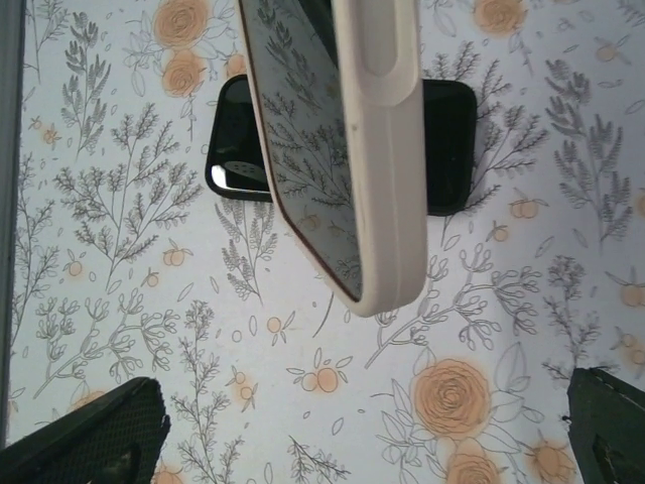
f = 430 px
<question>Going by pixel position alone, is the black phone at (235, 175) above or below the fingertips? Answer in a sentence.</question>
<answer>The black phone at (235, 175) appears above the fingertips in the picture.</answer>
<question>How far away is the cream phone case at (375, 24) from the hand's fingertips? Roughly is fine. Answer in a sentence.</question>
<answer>Distance from the claw tips to the cream phone case is estimated at 7 cm.</answer>
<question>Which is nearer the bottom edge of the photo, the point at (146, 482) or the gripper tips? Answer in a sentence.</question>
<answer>The point at (146, 482) is nearer the bottom of the photo than the gripper tips.</answer>
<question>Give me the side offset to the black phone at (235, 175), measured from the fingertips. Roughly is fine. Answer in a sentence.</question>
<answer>With respect to the gripper tips, the lateral displacement of the black phone at (235, 175) is 8 cm left.</answer>
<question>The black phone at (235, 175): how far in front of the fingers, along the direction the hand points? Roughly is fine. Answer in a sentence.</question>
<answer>The black phone at (235, 175) lies ahead of the gripper tips, along the gripper axis, by 17 cm.</answer>
